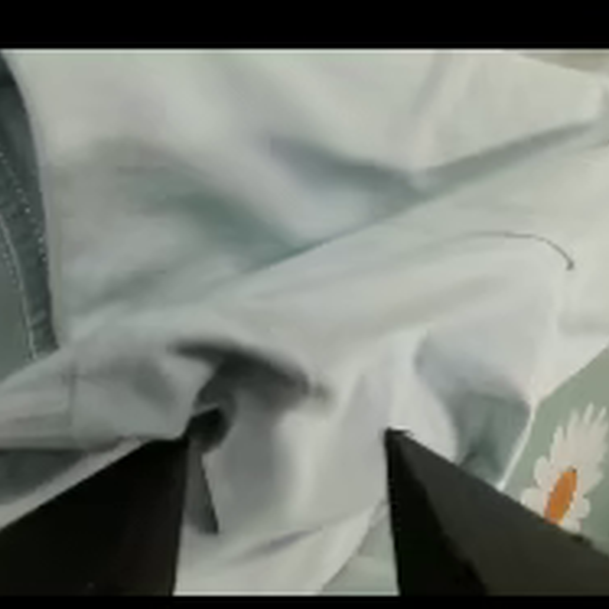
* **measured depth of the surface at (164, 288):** 7.5 inches
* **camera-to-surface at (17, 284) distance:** 6.4 inches
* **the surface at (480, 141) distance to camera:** 10.9 inches
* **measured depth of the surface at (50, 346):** 6.8 inches
